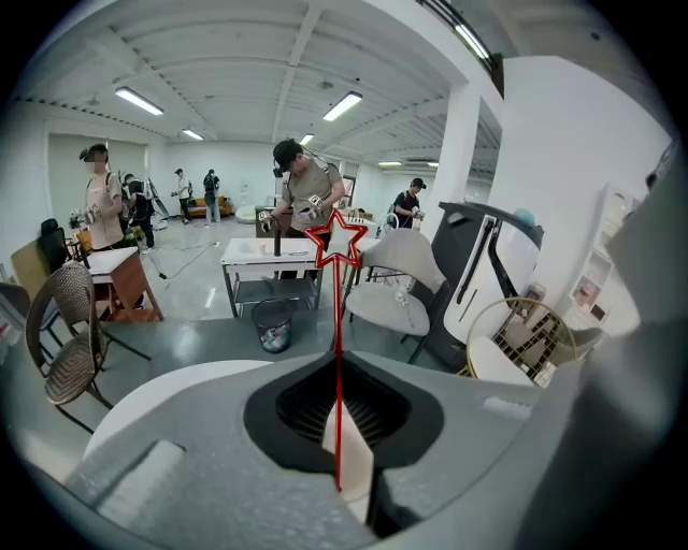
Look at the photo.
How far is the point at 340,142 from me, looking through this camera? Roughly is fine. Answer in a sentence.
The point at 340,142 sits 154 inches from the camera.

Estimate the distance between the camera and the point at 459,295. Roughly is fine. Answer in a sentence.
The distance between the lens and the point at 459,295 is 35 inches.

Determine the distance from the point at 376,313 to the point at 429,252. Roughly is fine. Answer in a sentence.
The point at 376,313 and the point at 429,252 are 19 inches apart.

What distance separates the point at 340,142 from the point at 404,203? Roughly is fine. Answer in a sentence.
A straight line from the point at 340,142 to the point at 404,203 would be 126 inches long.

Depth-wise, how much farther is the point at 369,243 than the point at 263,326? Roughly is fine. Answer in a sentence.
From the camera, the point at 369,243 is more distant than the point at 263,326 by 30 inches.

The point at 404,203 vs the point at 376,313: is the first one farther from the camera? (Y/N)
Y

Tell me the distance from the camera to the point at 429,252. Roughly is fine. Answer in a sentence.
The depth of the point at 429,252 is 35 inches.

